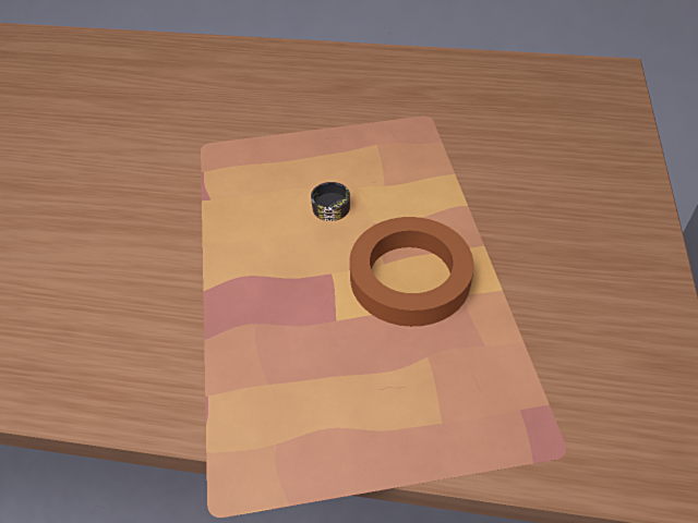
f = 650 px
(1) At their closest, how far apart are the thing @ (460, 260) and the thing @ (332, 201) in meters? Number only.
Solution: 0.046
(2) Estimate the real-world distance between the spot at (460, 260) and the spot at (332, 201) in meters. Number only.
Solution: 0.159
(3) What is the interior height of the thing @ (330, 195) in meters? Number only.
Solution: 0.014
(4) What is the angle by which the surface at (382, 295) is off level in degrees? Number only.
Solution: 1
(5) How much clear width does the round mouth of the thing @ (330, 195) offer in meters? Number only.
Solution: 0.037
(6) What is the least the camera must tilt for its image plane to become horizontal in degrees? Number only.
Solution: 41
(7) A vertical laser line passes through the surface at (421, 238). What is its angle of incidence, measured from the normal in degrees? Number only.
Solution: 89
